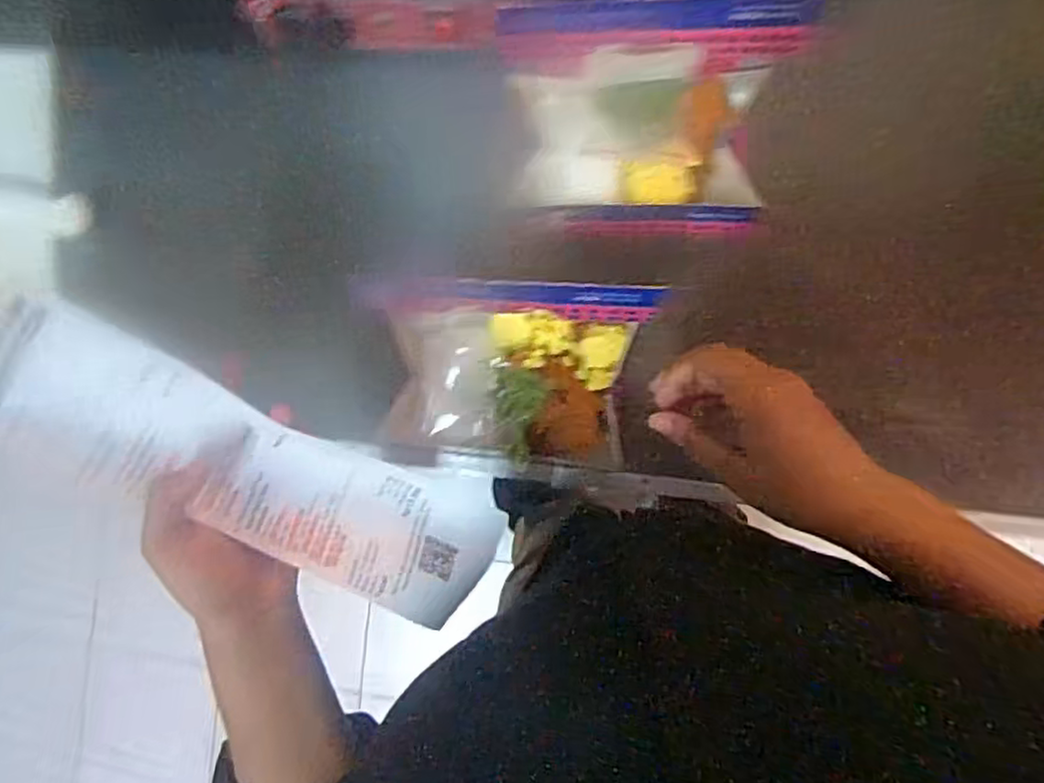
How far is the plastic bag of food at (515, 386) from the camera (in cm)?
48.7
